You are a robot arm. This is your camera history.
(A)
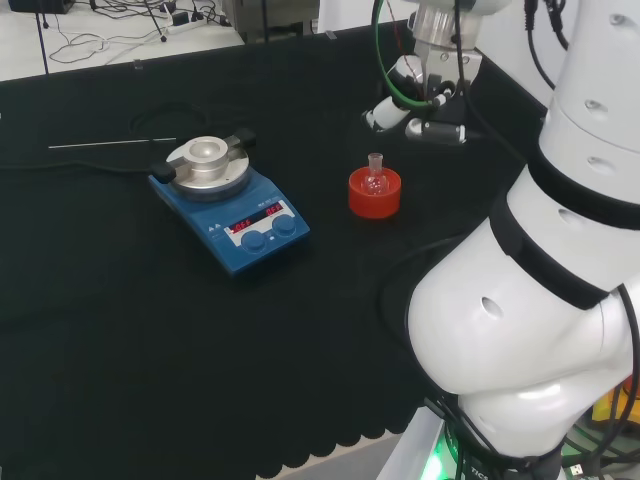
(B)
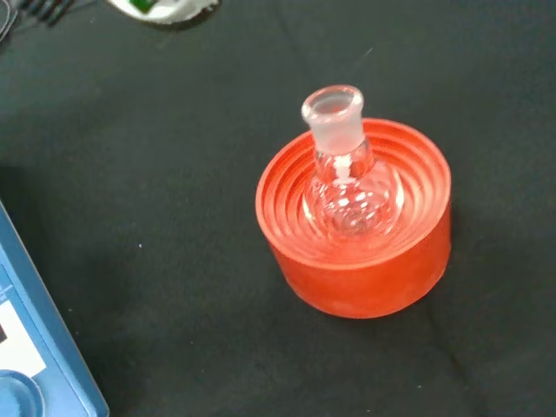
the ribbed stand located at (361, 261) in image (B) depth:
9.3 inches
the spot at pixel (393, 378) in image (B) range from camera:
9.9 inches
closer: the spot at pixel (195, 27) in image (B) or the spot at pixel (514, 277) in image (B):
the spot at pixel (514, 277) in image (B)
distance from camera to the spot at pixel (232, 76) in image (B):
15.7 inches
